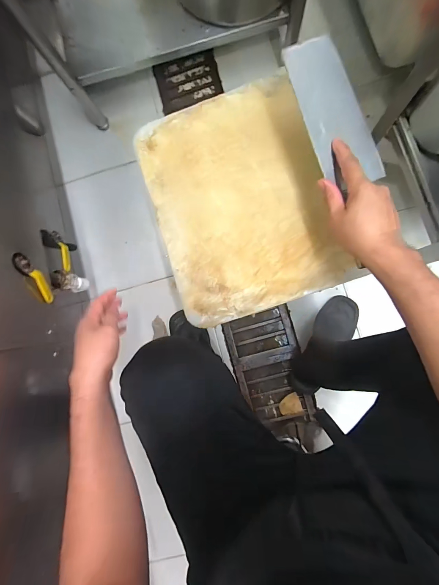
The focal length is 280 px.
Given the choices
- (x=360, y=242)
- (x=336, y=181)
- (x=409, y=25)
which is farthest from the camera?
(x=409, y=25)

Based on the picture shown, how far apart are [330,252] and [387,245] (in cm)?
12.2

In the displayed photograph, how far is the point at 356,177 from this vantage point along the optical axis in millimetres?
363

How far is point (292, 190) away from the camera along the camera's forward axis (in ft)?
1.594

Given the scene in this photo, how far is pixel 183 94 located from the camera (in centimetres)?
94.3

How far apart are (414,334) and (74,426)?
445mm

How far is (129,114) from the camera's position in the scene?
3.083 ft

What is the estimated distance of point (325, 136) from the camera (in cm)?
39.9

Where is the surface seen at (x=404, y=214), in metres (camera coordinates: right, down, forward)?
(0.550, -0.230, 0.840)

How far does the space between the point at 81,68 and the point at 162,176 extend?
59.4 centimetres

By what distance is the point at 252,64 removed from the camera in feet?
2.894

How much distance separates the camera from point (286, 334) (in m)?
0.848

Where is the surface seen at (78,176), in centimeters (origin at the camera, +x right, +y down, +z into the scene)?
(-47.5, -39.2, 95.6)

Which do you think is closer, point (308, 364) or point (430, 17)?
point (430, 17)

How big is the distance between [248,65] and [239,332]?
831 millimetres

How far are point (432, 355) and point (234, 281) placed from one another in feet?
0.937

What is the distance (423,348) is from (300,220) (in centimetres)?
26.4

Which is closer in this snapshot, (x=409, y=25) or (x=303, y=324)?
(x=409, y=25)

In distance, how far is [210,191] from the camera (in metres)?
0.505

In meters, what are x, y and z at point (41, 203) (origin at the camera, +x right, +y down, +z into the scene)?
(-0.557, -0.277, 0.886)

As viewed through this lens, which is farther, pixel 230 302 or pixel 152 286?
pixel 152 286

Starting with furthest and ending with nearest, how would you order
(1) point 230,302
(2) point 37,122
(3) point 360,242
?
(2) point 37,122 → (1) point 230,302 → (3) point 360,242

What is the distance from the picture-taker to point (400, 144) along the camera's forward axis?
2.020 feet
